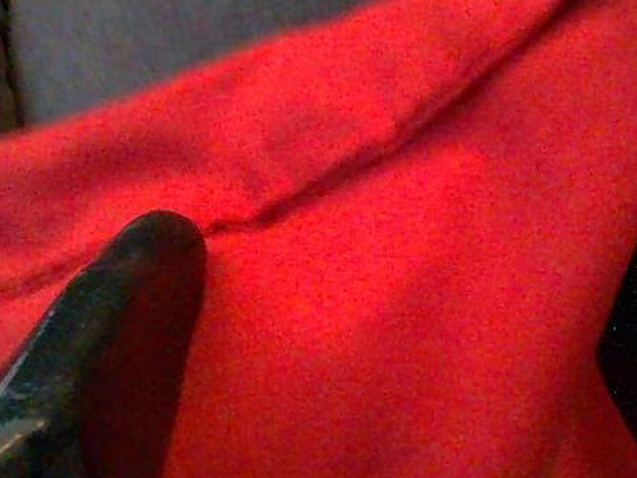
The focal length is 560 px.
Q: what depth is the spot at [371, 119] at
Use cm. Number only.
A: 9.6
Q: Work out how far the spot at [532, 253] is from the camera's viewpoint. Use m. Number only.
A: 0.077
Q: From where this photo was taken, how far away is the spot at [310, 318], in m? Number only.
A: 0.091
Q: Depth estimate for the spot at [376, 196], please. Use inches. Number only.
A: 3.7
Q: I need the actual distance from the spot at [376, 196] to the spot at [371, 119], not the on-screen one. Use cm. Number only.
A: 1.4
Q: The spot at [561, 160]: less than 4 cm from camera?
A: nope
